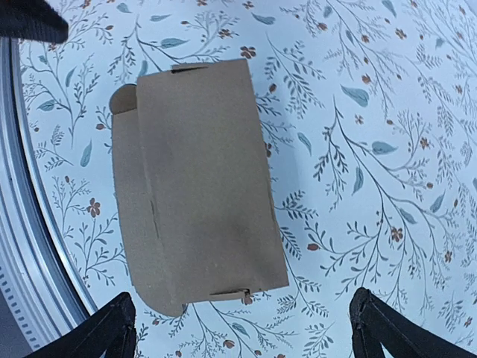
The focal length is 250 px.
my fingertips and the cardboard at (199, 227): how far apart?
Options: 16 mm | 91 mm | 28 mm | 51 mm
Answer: 91 mm
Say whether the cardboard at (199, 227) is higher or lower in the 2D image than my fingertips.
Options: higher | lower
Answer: higher
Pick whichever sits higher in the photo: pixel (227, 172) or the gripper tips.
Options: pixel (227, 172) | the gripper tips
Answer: pixel (227, 172)
